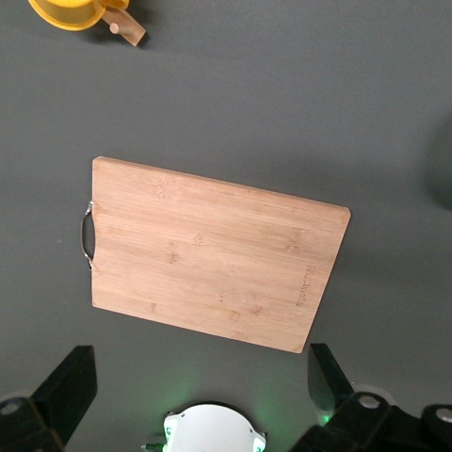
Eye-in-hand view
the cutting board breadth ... 32.5 centimetres
